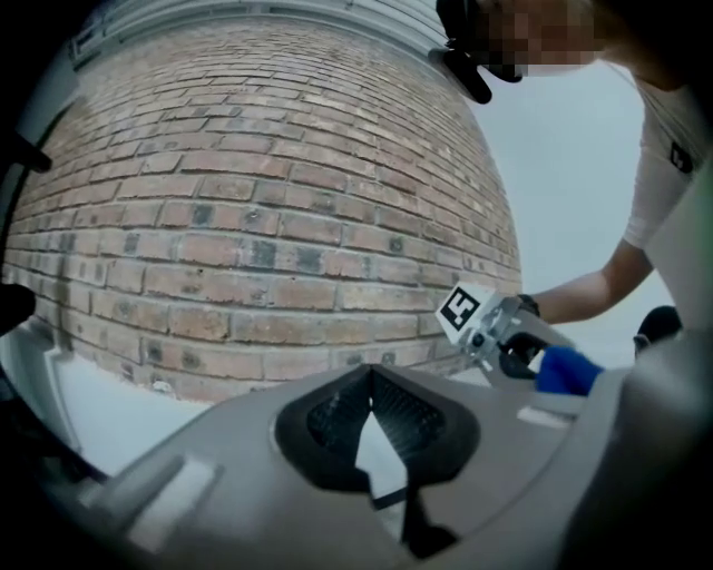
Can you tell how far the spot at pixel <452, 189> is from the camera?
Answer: That's 46.8cm.
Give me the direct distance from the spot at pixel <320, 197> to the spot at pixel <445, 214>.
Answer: Around 34.8cm, point to point.
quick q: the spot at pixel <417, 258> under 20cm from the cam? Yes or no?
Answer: no
